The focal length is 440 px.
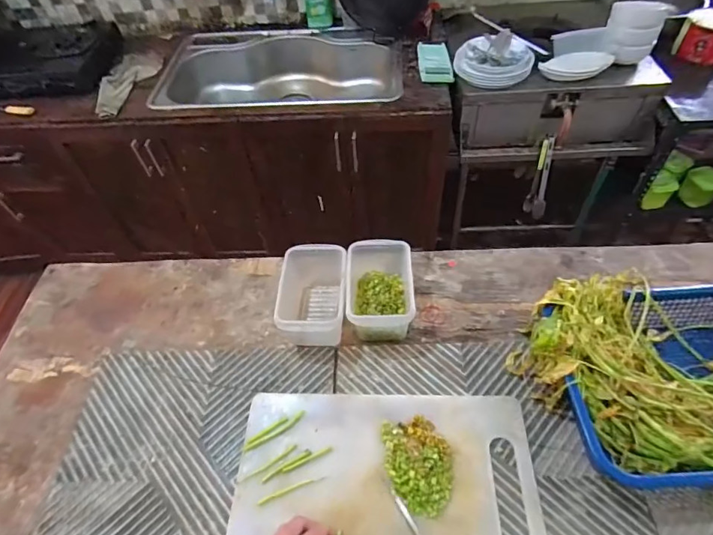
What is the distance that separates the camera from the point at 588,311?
628 mm

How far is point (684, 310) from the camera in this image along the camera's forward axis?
26.08 inches

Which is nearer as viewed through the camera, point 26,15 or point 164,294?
point 164,294

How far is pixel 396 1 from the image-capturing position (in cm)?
134.5

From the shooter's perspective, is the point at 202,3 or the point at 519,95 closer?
the point at 519,95

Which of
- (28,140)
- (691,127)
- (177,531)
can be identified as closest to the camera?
(177,531)

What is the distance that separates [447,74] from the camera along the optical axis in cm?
136.9

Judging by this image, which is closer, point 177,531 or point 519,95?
point 177,531

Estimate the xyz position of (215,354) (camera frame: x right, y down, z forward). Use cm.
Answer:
(-23.7, 14.4, 73.9)

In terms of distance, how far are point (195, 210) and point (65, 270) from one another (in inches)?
32.66

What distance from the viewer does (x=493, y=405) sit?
2.120 ft

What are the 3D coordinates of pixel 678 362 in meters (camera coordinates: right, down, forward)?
(0.486, 0.142, 0.668)

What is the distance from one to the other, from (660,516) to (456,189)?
3.869 feet

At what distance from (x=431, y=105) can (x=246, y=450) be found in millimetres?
1059

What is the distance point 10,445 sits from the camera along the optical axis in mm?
677

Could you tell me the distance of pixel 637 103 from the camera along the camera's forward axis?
1257 millimetres

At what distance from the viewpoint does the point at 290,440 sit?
25.14 inches

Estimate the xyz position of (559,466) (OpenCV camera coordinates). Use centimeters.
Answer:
(27.2, 26.6, 59.9)

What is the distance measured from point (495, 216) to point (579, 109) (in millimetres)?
664

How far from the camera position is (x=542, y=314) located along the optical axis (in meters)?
0.647

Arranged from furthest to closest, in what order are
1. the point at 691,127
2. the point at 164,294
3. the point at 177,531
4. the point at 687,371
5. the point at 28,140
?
the point at 28,140, the point at 691,127, the point at 164,294, the point at 687,371, the point at 177,531

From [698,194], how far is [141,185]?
1.890 m

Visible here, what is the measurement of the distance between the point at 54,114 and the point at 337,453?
1526 millimetres
